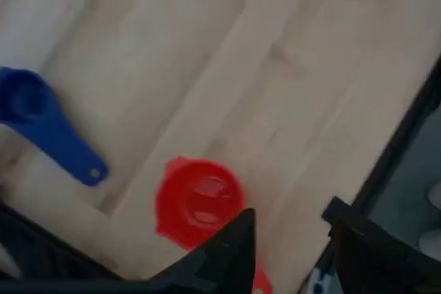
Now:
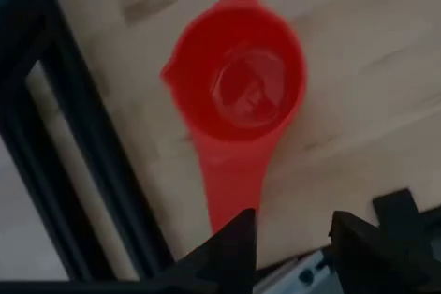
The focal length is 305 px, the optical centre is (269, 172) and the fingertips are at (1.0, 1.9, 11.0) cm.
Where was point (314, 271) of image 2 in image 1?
[320, 283]
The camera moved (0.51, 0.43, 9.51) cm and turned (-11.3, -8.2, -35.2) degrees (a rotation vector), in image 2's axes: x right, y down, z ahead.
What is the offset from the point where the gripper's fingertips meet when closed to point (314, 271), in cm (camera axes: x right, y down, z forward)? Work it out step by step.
Match in image 1: (320, 283)
Lens distortion: small
Without the rotation = (320, 283) rotated by (11.3, 8.2, 35.2) degrees = (305, 245)
Parallax in y = 245 - 271 = -26 px
Pixels from centre = 245 - 172 = 73 px
Depth = (focal length × move down - pixels from centre × move ahead) / parallax = (305 × 0.43 - 73 × 9.51) / (-26) = (131.15 - 694.23) / (-26) = -563.08 / (-26) = 21.7 cm
Right of the camera = (x - centre x) × depth / focal length = (314 - 269) × 21.7 / 305 = 3.2 cm
Down from the camera = (y - centre y) × depth / focal length = (271 - 172) × 21.7 / 305 = 7.0 cm
From the fingertips = (right, down, depth) - fingertips = (3.2, 7.0, 21.7) - (1.0, 1.9, 11.0) = (2.2, 5.1, 10.7) cm
Would the fingertips close on that exact spot? no
